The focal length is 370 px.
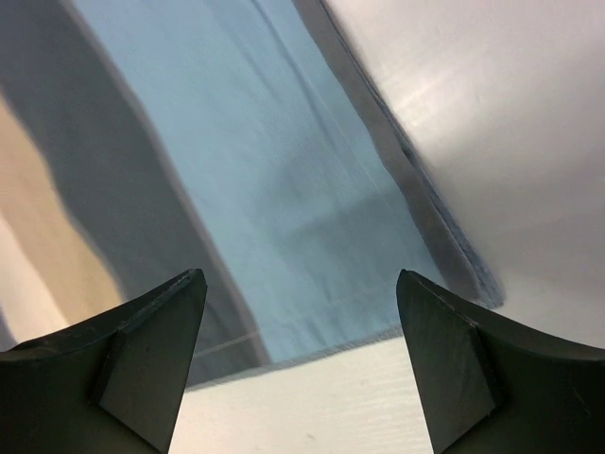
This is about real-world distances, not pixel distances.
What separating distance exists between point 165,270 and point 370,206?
0.147 m

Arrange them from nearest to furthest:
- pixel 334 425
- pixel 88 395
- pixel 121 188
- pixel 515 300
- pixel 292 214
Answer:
1. pixel 88 395
2. pixel 515 300
3. pixel 292 214
4. pixel 334 425
5. pixel 121 188

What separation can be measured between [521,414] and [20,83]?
330 mm

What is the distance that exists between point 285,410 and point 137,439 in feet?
0.527

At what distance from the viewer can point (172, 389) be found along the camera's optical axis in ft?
0.375

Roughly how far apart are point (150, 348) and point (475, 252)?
0.411 feet

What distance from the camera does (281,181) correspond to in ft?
0.603

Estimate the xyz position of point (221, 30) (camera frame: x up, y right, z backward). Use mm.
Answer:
(92, -37, -175)

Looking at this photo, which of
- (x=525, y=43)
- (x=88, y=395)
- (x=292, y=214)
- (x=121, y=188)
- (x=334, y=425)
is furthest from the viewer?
(x=121, y=188)

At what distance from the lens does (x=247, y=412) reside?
254mm

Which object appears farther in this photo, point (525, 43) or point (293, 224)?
point (293, 224)

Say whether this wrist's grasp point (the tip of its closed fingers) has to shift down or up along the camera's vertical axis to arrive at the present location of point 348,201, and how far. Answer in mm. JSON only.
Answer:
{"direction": "up", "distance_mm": 32}

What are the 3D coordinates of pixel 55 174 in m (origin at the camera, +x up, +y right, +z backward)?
(0.038, -0.179, -0.271)

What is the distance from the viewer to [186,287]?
0.128 m

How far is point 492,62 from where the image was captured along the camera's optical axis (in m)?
0.131

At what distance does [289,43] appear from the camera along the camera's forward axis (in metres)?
0.162

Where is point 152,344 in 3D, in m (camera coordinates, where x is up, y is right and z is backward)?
(-0.032, -0.039, -0.100)

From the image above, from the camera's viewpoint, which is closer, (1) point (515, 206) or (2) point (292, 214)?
(1) point (515, 206)

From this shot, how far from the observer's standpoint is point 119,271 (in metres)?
0.269

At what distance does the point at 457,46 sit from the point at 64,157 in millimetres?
256

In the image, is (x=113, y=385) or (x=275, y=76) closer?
(x=113, y=385)

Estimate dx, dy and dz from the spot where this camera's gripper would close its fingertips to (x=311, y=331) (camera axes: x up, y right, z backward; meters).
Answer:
(-0.036, 0.007, -0.052)

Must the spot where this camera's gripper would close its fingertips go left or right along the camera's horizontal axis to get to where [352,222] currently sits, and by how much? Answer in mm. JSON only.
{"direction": "right", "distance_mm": 24}

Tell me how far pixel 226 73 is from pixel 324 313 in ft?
0.427

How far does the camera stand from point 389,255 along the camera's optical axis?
16.9cm

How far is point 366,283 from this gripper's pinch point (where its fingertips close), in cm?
4.4

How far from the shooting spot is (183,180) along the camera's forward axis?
21.4cm
